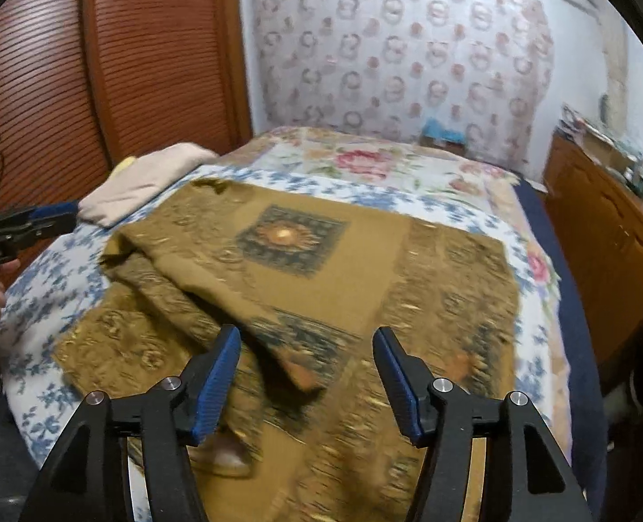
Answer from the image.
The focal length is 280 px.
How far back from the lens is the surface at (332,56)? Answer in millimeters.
1631 millimeters, roughly.
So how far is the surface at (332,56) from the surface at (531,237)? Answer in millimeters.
About 1795 millimeters apart.
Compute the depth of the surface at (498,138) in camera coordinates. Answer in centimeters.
Close to 153.4 centimeters.
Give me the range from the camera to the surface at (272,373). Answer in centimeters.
Maybe 14.9 centimeters.
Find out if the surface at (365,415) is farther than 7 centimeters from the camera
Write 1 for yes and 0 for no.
1
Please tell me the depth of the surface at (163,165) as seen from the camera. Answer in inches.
It's roughly 15.8 inches from the lens.
